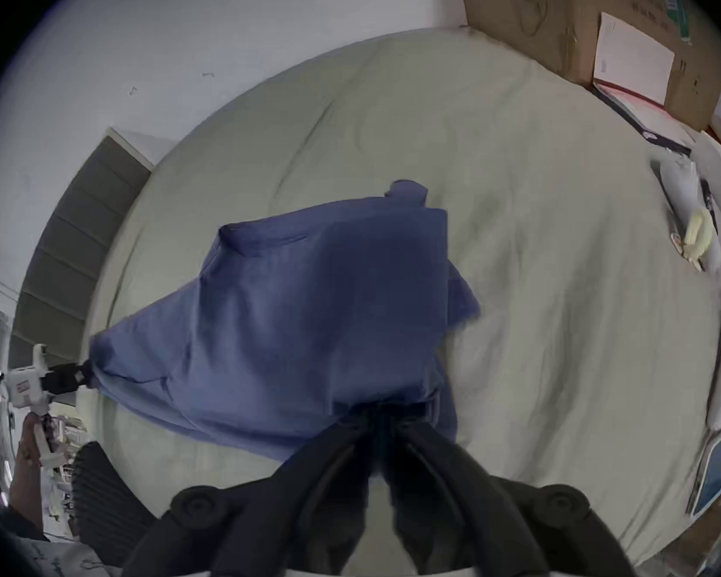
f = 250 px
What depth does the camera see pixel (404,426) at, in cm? about 8.2 centimetres
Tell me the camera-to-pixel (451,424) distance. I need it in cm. about 11.2 centimetres
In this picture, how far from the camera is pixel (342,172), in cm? about 22.3 centimetres
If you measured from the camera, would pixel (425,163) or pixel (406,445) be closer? pixel (406,445)
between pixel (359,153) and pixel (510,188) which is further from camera pixel (359,153)
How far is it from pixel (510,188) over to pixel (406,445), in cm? about 18.8 centimetres
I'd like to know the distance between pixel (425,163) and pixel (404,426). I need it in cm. about 20.1 centimetres
